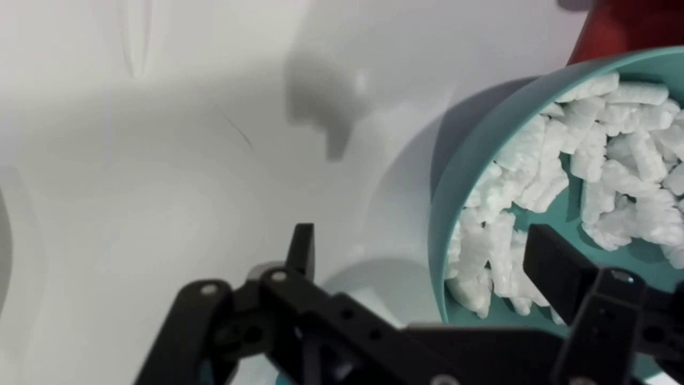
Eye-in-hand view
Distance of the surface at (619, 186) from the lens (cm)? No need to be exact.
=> 22 cm
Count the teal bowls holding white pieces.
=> One bowl
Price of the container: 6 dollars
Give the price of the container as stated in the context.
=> The container costs 6 dollars.
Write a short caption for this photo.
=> Black gripper reaching over a teal container of white pieces
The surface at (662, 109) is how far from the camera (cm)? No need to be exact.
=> 19 cm
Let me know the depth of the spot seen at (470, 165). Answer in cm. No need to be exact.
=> 17 cm
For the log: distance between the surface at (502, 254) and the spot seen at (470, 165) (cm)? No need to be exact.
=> 8 cm
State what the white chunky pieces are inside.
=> The white pieces are inside a teal bowl.
